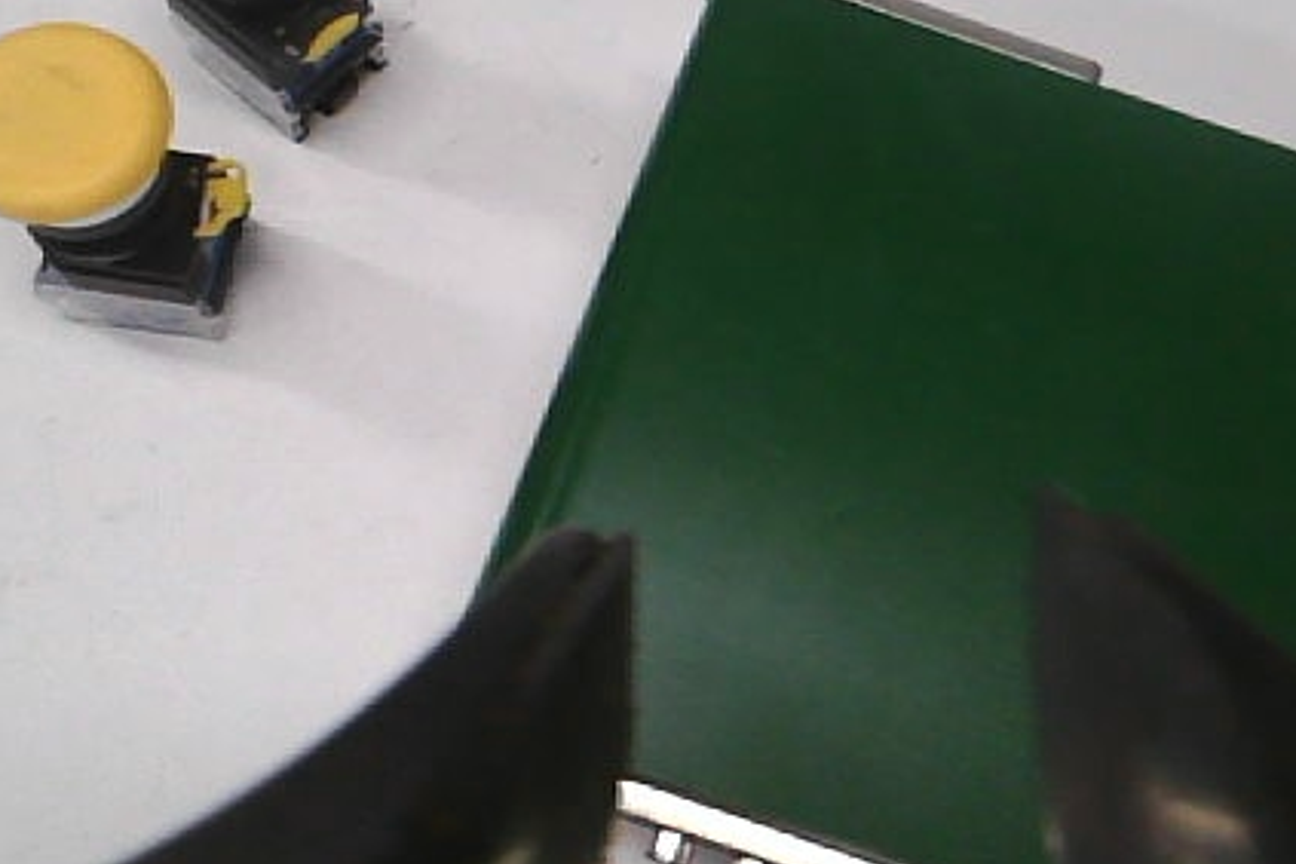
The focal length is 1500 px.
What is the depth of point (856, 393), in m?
0.268
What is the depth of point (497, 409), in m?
0.329
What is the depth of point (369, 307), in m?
0.334
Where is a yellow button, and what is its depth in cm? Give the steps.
Location: (50, 127)
Edge pixels: (53, 26), (53, 222)
Size in the image = 222 - 26 = 196 px
True size ≈ 3.7 cm
Depth = focal length * true size / size in the image = 1500 * 3.7 / 196 = 28.3 cm
